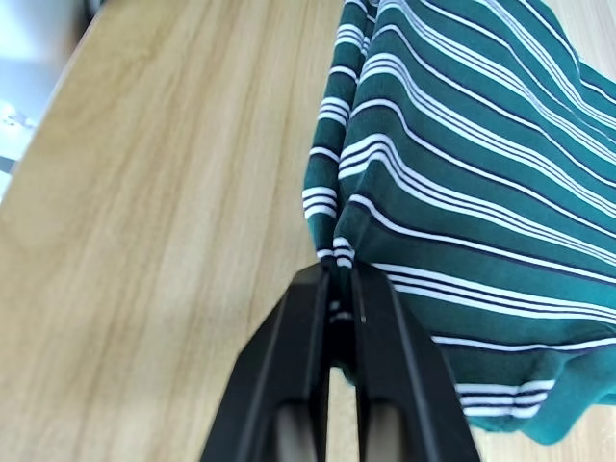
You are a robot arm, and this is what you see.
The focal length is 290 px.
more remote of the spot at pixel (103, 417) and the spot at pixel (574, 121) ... spot at pixel (574, 121)
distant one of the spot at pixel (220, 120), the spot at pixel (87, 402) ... spot at pixel (220, 120)
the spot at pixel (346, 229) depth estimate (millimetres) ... 98
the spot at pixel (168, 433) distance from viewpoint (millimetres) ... 103
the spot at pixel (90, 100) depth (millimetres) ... 121
